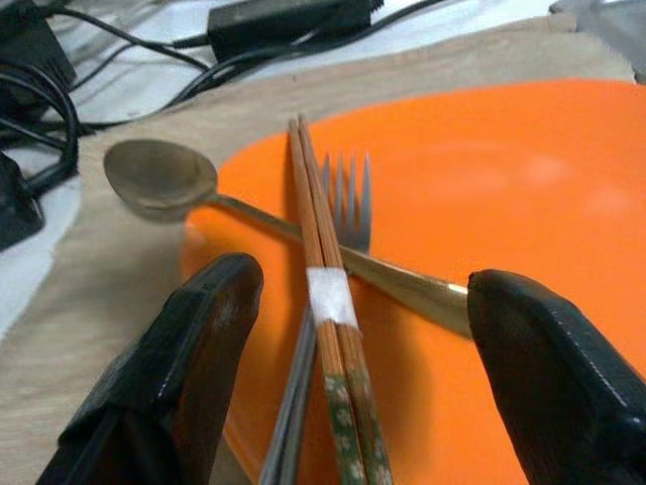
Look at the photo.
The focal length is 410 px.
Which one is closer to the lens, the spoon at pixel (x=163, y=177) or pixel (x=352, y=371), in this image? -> pixel (x=352, y=371)
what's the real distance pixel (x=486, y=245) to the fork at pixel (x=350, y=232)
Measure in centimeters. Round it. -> 5cm
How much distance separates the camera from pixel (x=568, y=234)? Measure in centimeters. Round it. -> 16cm
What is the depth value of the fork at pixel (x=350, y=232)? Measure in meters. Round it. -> 0.17m
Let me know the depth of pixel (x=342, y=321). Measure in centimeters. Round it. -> 12cm
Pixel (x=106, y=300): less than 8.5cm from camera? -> no
